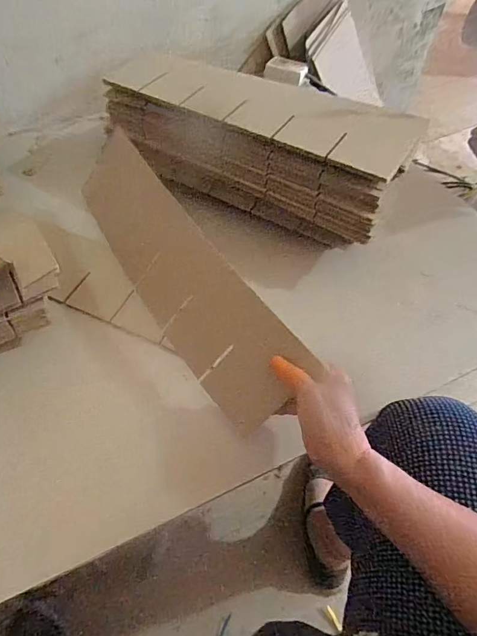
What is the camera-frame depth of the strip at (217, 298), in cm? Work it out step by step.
Edge pixels: (90, 175), (294, 414)
Actual span across the view ≈ 37.6 cm
Span in pixels = √((294 − 90)² + (414 − 175)²) = 314 px
Focal length ≈ 390 px
Depth = focal length × actual span ÷ span in pixels = 390 × 37.6 ÷ 314 = 46.7 cm
